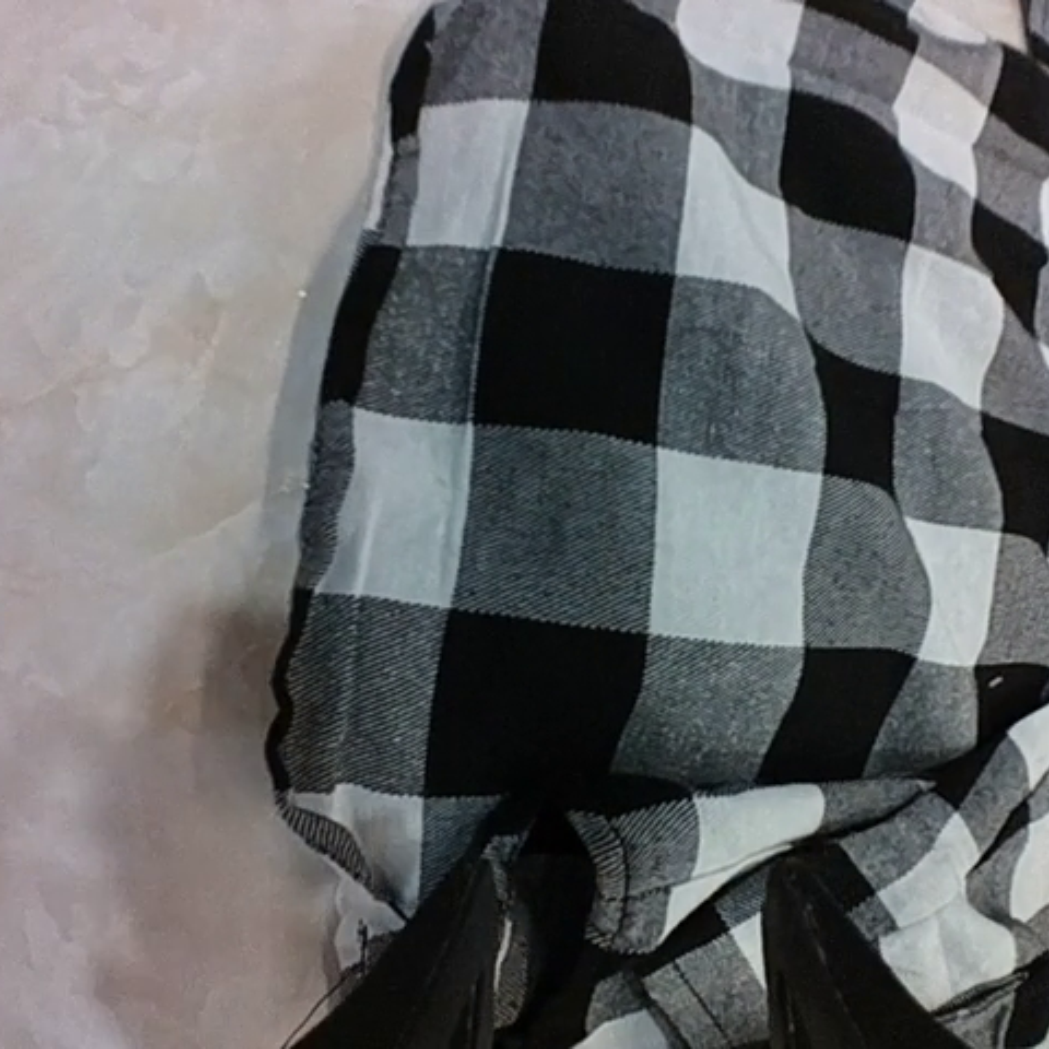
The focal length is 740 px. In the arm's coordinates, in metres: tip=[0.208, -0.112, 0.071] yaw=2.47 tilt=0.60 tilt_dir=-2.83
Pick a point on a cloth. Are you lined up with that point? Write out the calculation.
Cloth: pixel (824, 464)
Where the gripper would land if lowered straight down: (532, 781)
Error right in the image ≈ 0.066 m
Error up in the image ≈ 0.068 m
Image right, in the arm's axes = (cos(yaw), sin(yaw)) = (cos(2.47), sin(2.47)) = (-0.783, 0.622)
Image up, in the arm's axes = (-sin(yaw), cos(yaw)) = (-0.622, -0.783)
Move = error right × image right + error up × image up = 0.066 × (-0.783, 0.622) + 0.068 × (-0.622, -0.783) = (-0.094, -0.012) m
Target = tip + move = (0.208, -0.112) + (-0.094, -0.012) = (0.114, -0.124) m
Length of the move = √((-0.094)² + (-0.012)²) = 0.095 m
Lined up (within 0.02 m)? 0.095 ≥ 0.02, so no
